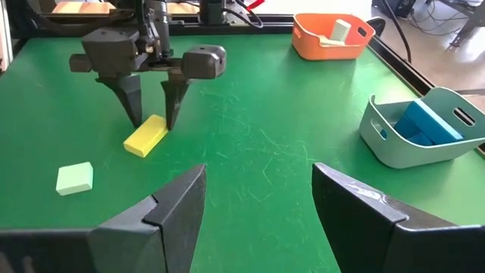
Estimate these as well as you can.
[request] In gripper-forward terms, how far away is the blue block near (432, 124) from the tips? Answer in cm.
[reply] 21.2 cm.
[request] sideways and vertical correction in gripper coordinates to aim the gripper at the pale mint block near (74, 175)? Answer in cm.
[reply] Left by 19.5 cm, down by 8.3 cm.
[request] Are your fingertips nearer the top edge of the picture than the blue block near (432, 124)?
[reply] No.
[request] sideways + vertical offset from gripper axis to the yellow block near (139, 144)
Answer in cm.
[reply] Left by 13.8 cm, down by 6.4 cm.
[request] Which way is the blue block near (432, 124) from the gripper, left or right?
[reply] Right.
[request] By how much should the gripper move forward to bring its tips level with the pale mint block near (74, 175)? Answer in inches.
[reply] 5.6 in.
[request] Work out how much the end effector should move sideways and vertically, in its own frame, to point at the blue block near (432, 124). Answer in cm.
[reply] Right by 24.3 cm, down by 4.6 cm.
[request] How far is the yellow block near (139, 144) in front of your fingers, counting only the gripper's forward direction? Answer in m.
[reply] 0.187 m.
